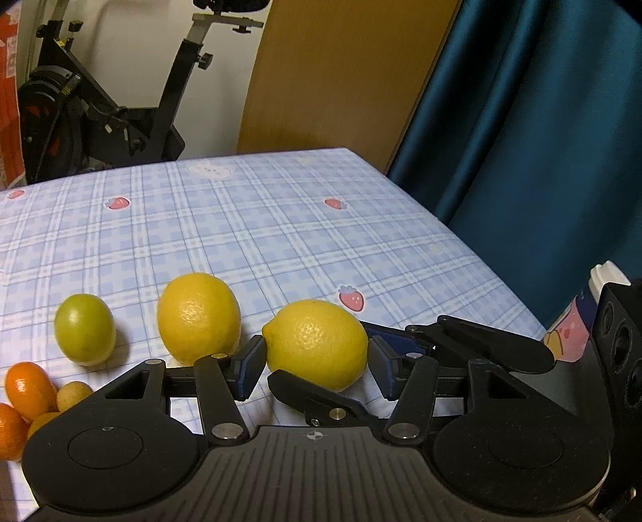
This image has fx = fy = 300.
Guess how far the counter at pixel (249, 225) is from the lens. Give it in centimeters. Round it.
30cm
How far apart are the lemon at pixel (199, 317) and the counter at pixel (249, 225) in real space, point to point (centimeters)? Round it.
16cm
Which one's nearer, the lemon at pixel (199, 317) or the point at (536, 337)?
the lemon at pixel (199, 317)
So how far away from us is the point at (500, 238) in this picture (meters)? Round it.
0.43m
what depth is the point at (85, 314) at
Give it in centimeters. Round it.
14cm
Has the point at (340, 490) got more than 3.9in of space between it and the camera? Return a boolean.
false
